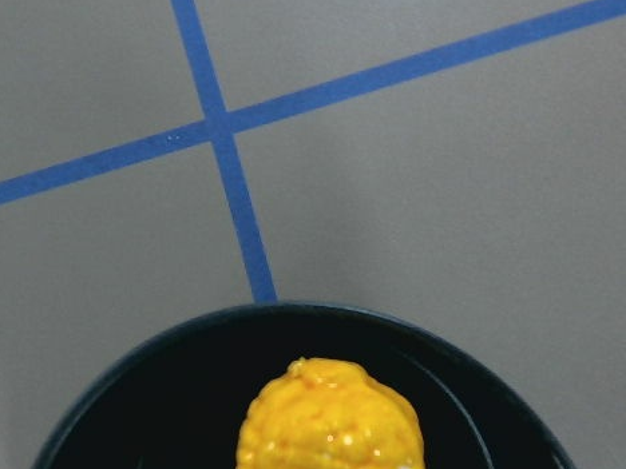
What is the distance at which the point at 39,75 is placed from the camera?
0.281 meters

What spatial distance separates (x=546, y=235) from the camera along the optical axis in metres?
0.264

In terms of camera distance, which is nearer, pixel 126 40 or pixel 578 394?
pixel 578 394

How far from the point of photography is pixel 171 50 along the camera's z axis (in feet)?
0.915

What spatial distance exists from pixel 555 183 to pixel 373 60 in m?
0.093

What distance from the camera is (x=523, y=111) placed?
0.269 metres

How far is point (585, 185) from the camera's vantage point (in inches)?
10.43

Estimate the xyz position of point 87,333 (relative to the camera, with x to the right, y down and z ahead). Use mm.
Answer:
(-101, 44, 269)

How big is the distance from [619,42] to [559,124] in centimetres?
4.3

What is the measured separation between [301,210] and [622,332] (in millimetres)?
141

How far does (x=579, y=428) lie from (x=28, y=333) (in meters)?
0.240

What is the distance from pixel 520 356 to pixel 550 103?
0.107 meters

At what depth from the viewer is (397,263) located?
0.265 m

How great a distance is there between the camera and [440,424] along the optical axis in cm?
24.8

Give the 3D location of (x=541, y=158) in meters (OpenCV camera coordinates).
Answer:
(0.095, -0.032, 0.267)

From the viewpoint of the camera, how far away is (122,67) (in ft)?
0.916

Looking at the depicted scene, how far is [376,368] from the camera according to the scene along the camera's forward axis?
25.3cm

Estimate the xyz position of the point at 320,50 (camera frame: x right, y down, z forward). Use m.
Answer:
(0.003, -0.081, 0.275)

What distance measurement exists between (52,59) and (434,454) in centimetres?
24.1
